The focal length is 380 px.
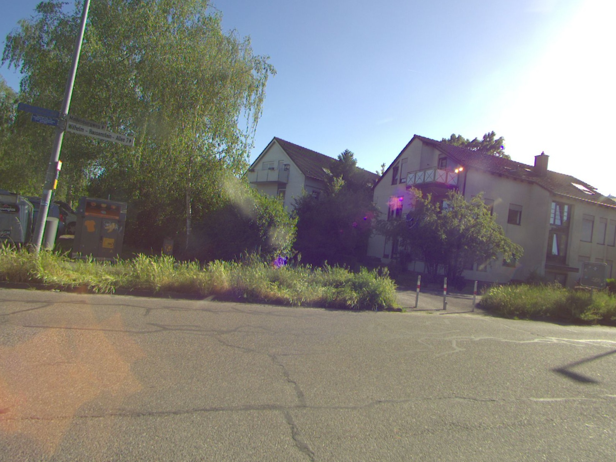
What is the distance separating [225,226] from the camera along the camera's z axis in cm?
1361

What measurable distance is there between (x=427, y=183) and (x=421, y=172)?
919 millimetres

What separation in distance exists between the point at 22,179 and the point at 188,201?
105ft

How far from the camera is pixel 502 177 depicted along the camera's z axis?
24685mm

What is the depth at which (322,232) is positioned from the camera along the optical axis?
20802mm

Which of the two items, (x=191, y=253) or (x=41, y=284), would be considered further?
(x=191, y=253)

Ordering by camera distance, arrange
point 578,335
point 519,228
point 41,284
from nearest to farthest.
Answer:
point 41,284, point 578,335, point 519,228

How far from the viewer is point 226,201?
1406 cm

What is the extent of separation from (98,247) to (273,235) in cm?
550

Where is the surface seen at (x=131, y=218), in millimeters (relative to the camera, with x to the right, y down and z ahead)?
(-7329, -499, 16139)

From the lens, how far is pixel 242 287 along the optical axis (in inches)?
360

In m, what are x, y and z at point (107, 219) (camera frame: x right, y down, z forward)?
(-5.74, -0.32, 11.18)

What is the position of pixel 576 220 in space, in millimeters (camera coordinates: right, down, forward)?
(18243, -662, 25091)

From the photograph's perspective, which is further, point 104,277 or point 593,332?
point 593,332

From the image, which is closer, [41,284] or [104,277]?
[41,284]

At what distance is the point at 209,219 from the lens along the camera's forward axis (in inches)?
559

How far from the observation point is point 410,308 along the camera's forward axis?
11051 millimetres

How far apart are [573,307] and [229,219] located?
1243 centimetres

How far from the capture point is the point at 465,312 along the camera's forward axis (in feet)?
38.5

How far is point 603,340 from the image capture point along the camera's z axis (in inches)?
372

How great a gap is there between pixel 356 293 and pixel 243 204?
5868 mm

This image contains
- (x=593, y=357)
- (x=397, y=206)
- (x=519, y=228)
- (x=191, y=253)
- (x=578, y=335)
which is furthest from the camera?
(x=397, y=206)

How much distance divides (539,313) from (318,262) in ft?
36.7
